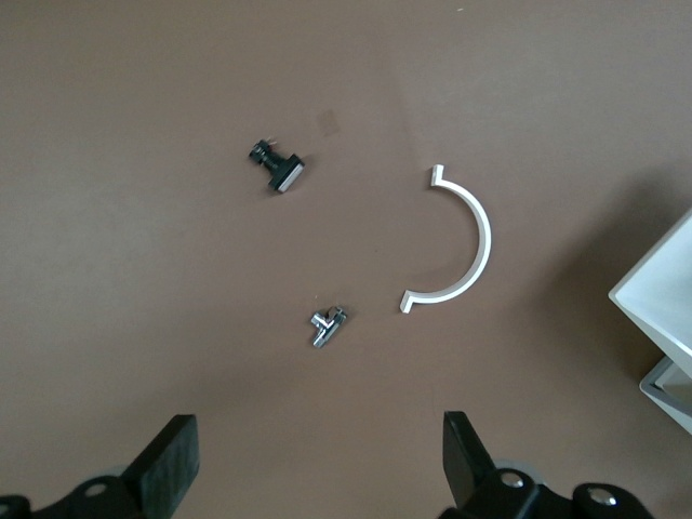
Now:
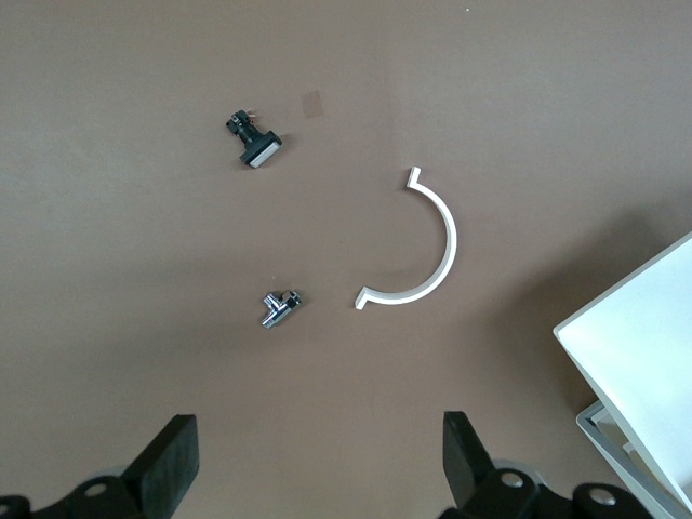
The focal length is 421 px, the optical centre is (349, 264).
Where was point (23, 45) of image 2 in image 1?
[48, 117]
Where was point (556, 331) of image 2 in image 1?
[612, 295]
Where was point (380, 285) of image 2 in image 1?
[422, 286]
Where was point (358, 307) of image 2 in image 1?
[405, 311]
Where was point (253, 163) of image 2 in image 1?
[281, 188]
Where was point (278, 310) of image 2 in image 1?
[327, 328]
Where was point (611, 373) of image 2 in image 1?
[676, 327]
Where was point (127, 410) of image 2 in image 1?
hidden
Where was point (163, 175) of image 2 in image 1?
[195, 215]
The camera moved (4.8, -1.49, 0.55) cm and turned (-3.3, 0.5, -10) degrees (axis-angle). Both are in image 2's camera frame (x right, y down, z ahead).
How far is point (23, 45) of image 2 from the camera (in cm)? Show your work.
In image 1: (48, 117)
Lens distortion: small
With the camera's turn undone = (48, 117) rotated by (3.3, -0.5, 10) degrees = (68, 36)
Parallax in x = 68 - 23 = 45 px
Pixels from centre = 68 - 349 = -281 px
Depth = (focal length * move right - pixels from centre * move ahead) / parallax = (421 * 4.8 - (-281) * 0.55) / 45 = (2020.8 - (-154.55)) / 45 = 2175.35 / 45 = 48.3 cm
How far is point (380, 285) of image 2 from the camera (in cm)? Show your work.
In image 1: (422, 286)
Lens distortion: small
With the camera's turn undone = (422, 286) rotated by (3.3, -0.5, 10) degrees = (415, 274)
Parallax in x = 415 - 380 = 35 px
Pixels from centre = 415 - 349 = 66 px
Depth = (focal length * move right - pixels from centre * move ahead) / parallax = (421 * 4.8 - 66 * 0.55) / 35 = (2020.8 - 36.3) / 35 = 1984.5 / 35 = 56.7 cm
